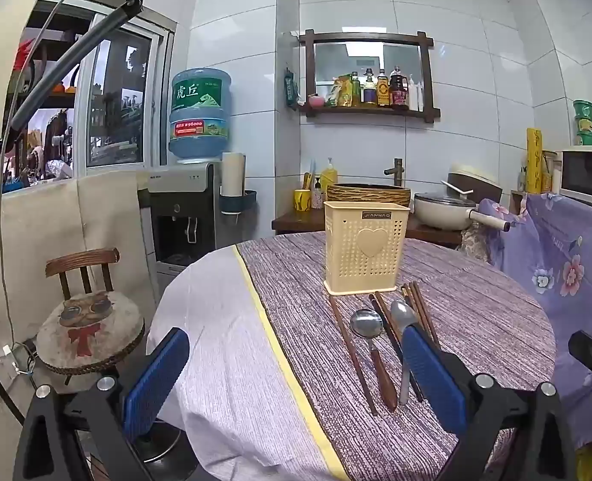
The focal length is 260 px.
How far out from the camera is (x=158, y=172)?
0.92 meters

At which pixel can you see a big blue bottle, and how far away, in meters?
[200, 111], 0.881 meters

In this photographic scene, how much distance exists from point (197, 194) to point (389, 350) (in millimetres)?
833

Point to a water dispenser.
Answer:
(185, 216)

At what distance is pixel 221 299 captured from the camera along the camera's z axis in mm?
422

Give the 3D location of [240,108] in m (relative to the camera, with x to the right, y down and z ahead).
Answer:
(-0.250, -0.597, 1.062)

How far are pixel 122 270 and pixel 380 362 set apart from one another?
980 millimetres

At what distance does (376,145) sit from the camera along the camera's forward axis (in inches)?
51.89

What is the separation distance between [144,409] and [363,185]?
1345 mm

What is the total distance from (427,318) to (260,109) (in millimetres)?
1036

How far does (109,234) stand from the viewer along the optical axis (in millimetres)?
800

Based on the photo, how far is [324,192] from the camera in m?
1.32

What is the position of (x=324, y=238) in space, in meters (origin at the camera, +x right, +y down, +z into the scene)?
(0.085, -0.005, 0.790)

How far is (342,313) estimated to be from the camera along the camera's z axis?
0.39 metres

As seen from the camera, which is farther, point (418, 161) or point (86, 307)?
point (418, 161)

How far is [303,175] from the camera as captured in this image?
1.46m

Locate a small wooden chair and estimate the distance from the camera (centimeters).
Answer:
[88, 316], 48.7 centimeters

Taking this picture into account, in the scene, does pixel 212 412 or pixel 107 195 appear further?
pixel 107 195

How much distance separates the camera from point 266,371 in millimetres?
263

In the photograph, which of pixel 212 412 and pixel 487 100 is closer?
pixel 212 412
